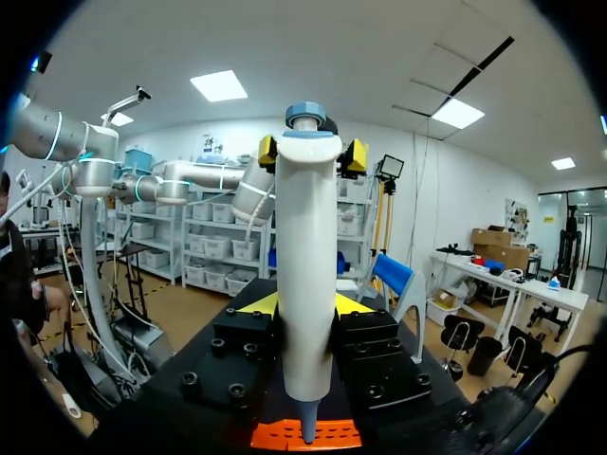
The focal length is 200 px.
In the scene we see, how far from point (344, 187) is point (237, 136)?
1.841 meters

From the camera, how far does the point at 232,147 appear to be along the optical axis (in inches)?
109.28

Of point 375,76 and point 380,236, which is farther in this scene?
point 380,236

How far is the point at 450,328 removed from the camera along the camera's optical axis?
3.137ft

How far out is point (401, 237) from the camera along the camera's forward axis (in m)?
2.661

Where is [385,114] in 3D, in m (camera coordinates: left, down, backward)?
(-1.077, -1.488, -2.334)

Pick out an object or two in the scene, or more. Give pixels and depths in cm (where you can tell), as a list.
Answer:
- orange bin (336,438)
- white pipette (305,257): 7.3 cm

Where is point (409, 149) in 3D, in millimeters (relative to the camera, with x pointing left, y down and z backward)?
(-1568, -1119, -2665)

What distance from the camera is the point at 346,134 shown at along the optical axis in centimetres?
270.1

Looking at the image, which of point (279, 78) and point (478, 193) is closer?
point (279, 78)

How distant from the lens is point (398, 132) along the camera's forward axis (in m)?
2.669

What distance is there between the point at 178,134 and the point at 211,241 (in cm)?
227.0

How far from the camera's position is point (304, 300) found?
0.237 feet

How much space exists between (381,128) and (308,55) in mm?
1702

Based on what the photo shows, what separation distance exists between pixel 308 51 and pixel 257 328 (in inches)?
81.32

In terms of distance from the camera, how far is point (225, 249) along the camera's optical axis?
7.295 ft

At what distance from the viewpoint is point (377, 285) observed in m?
2.130

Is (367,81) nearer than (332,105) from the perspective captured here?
Yes
